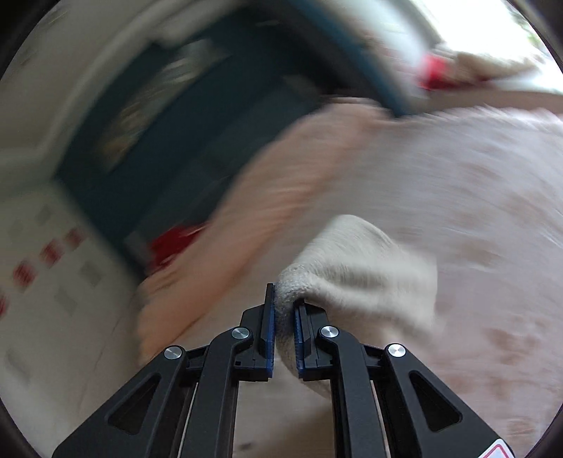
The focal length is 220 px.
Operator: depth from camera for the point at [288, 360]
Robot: Roughly 115mm from the viewpoint.
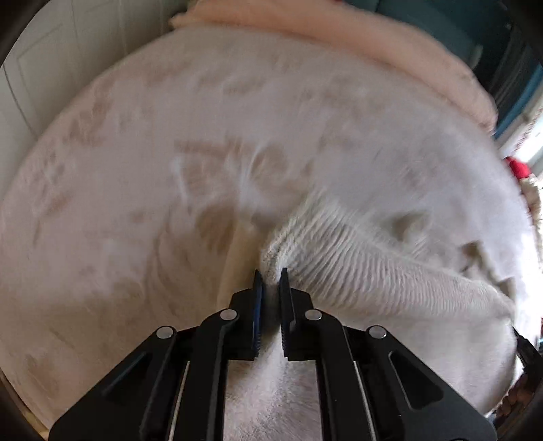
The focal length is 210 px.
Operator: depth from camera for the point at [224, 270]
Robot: Roughly 146mm from the viewpoint.
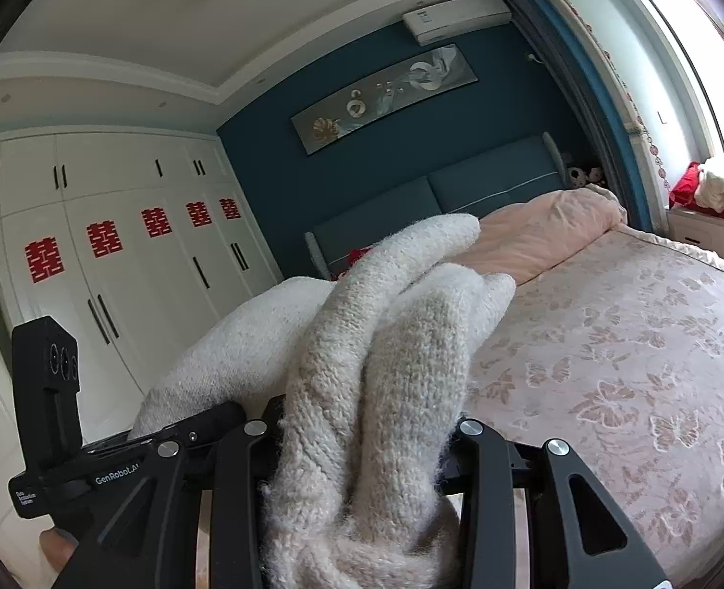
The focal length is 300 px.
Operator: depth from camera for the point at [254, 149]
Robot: Roughly 2221mm from the viewpoint.
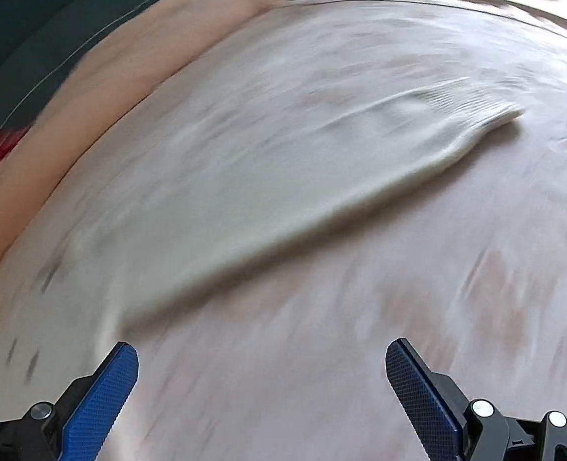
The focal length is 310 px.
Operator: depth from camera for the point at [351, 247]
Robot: Roughly 201mm from the viewpoint.
